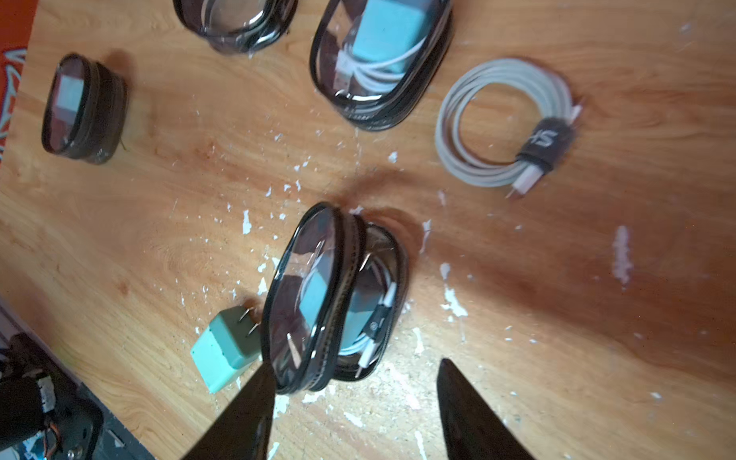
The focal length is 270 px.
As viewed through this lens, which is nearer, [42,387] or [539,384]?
[539,384]

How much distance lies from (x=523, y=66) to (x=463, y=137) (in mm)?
47

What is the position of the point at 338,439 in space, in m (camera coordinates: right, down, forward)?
(-0.021, 0.141, 0.196)

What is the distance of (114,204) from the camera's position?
0.292 metres

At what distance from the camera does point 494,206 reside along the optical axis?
170 millimetres

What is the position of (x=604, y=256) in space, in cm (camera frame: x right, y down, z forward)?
(12.9, 1.3, 15.2)

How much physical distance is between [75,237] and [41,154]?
14.4 centimetres

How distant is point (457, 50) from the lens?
0.180m

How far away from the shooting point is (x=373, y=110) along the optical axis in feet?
0.539

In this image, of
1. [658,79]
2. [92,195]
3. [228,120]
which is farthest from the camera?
[92,195]

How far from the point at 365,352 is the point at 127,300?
276 millimetres

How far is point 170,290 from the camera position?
0.844 feet

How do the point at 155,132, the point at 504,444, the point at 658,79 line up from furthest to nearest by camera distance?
the point at 155,132 → the point at 658,79 → the point at 504,444

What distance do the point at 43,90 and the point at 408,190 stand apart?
541 millimetres

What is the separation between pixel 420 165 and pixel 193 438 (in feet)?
0.969

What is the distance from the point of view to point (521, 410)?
0.530 feet

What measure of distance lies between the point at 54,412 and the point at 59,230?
0.200m

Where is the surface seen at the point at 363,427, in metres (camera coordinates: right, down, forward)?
(-0.004, 0.129, 0.190)

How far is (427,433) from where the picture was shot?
17.7cm

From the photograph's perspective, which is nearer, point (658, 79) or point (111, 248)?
point (658, 79)

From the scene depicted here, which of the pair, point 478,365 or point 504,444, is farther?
point 478,365

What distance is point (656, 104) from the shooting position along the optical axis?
14.7 centimetres

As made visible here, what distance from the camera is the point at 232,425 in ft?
0.219
